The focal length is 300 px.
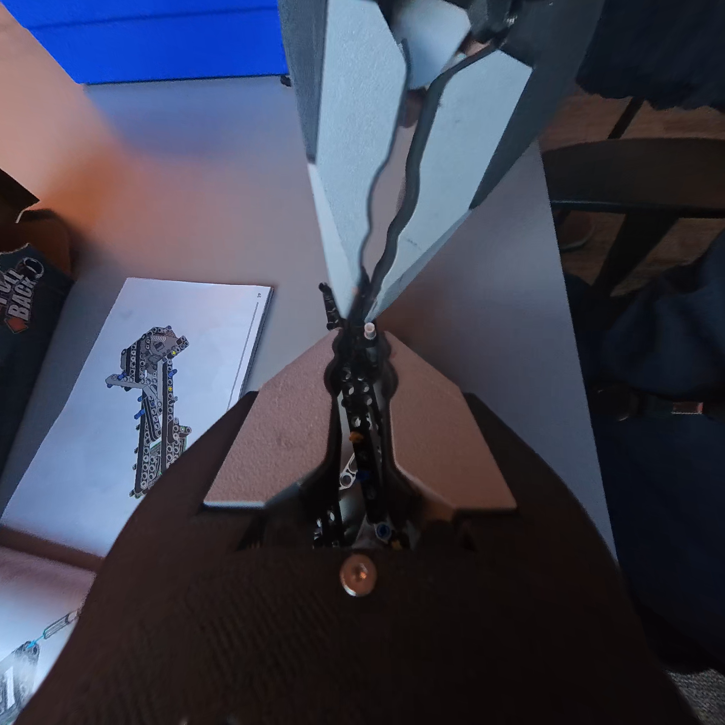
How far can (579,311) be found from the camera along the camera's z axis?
33.6 cm

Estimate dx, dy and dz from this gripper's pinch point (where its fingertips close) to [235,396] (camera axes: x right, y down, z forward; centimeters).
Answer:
(-8.5, 3.8, 5.1)

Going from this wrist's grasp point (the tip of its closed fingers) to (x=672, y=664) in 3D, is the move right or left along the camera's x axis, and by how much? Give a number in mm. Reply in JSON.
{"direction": "right", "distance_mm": 280}

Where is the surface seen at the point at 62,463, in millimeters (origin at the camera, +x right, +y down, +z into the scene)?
(-195, 66, 198)

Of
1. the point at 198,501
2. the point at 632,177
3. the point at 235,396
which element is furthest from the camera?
the point at 632,177

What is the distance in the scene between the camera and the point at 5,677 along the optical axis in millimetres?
136

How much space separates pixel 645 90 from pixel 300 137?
0.275 metres

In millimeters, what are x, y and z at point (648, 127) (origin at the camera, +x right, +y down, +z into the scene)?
(1180, -968, 1254)

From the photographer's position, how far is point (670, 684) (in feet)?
0.139

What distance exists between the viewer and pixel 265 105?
12.31 inches

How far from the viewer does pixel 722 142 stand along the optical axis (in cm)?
31.9

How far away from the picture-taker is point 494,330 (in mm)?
202

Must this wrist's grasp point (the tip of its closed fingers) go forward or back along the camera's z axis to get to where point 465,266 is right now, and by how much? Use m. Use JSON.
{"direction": "forward", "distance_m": 0.069}

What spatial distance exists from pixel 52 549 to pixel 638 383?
0.402 m

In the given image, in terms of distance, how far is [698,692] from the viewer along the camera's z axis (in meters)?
0.663

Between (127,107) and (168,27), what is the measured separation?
0.304ft

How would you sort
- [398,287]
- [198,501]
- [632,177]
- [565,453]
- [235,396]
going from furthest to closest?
[632,177] > [235,396] > [565,453] > [398,287] > [198,501]

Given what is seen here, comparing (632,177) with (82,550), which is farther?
(632,177)

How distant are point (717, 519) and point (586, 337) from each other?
15.2 cm

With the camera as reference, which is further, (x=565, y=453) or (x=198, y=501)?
(x=565, y=453)

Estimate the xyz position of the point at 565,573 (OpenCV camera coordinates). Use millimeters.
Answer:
(36, 37, 54)

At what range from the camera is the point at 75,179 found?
303 millimetres

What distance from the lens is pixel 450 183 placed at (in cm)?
10.8

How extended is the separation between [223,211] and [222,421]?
249 millimetres

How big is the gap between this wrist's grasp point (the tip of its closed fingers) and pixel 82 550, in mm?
206

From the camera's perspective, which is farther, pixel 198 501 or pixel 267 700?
pixel 198 501

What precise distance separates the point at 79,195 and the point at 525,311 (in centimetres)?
41.4
